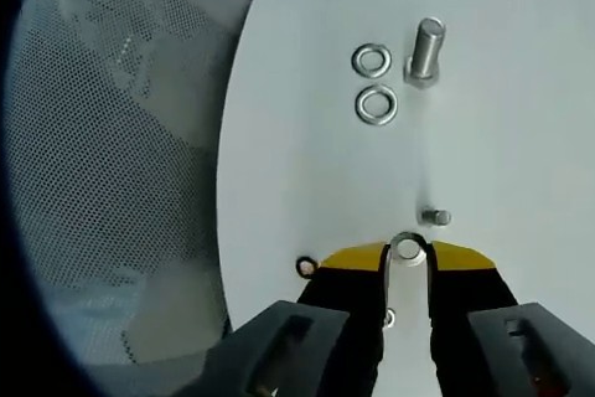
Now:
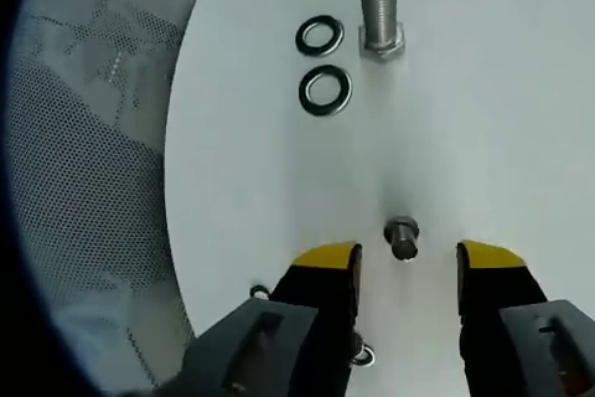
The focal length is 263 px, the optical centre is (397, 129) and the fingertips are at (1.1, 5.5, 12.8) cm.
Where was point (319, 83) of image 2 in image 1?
[371, 99]
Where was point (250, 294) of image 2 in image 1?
[295, 266]
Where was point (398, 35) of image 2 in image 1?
[436, 68]
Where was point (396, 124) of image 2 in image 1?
[429, 137]
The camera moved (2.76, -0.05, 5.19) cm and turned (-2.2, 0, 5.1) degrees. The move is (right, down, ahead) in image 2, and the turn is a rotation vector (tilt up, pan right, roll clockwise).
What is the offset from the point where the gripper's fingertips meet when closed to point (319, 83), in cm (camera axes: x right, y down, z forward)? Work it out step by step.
Match in image 1: (371, 99)
Lens distortion: small
Without the rotation = (371, 99) rotated by (2.2, 0, -5.1) degrees = (368, 91)
Disparity in x = 368 - 319 = 49 px
Pixels from centre = 368 - 397 = -29 px
Depth = (focal length * move right - pixels from centre * move ahead) / disparity = (263 * 2.76 - (-29) * 5.19) / 49 = (725.88 - (-150.51)) / 49 = 876.39 / 49 = 17.9 cm
Right of the camera ~ -5.6 cm
Down from the camera ~ -3.2 cm
Offset = (right, down, depth) - fingertips = (-5.6, -3.2, 17.9) - (1.1, 5.5, 12.8) = (-6.7, -8.7, 5.1) cm
Between the fingers? no
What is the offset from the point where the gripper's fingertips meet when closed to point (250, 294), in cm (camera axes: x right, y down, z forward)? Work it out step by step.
Match in image 1: (295, 266)
Lens distortion: too large to triangulate
Estimated depth ~ 13.1 cm
Right of the camera ~ -10.0 cm
Down from the camera ~ 11.2 cm
Offset = (right, down, depth) - fingertips = (-10.0, 11.2, 13.1) - (1.1, 5.5, 12.8) = (-11.1, 5.7, 0.3) cm
Between the fingers? no
